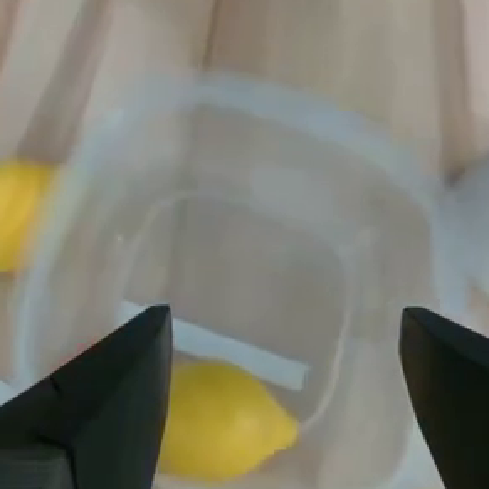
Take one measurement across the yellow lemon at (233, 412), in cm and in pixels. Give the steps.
Physical size ≈ 3.8 cm
Endpoints: (223, 480), (240, 368)
Size in the image = √((240 - 223)² + (480 - 368)²) = 113 px
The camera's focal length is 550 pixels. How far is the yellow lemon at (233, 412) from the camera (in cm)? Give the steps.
Depth = focal length · physical size / size in the image = 550 · 3.8 / 113 = 18.5 cm
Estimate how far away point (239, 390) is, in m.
0.194
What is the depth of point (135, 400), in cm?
7.6
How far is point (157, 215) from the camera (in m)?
0.254
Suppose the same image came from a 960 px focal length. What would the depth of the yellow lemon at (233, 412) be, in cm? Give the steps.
Depth = focal length · physical size / size in the image = 960 · 3.8 / 113 = 32.3 cm
